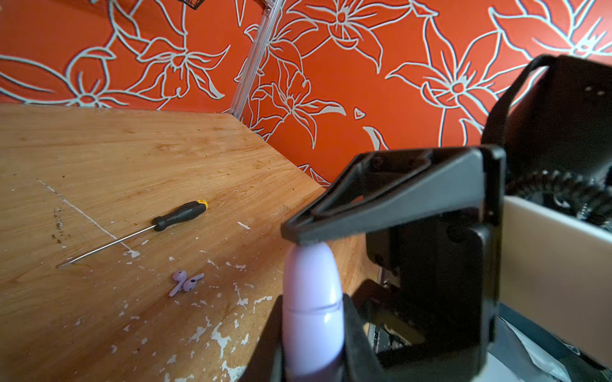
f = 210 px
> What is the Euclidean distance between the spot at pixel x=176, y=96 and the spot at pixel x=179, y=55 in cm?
11.5 cm
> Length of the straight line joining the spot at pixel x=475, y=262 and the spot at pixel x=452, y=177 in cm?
4.3 cm
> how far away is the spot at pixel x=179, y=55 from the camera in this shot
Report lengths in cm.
59.1 cm
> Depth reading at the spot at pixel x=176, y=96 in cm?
65.3 cm
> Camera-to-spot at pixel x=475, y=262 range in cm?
9.6 cm
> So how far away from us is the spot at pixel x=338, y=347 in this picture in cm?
6.4 cm
